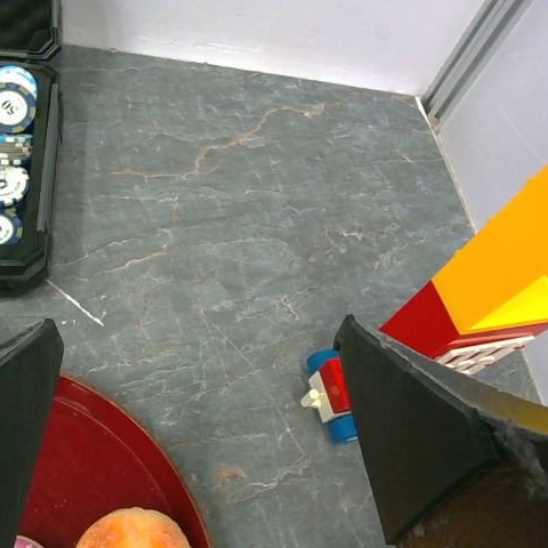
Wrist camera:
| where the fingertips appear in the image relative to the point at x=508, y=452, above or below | above |
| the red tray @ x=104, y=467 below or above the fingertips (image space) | below |
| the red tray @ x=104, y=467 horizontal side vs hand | left |
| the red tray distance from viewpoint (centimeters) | 30.0 |
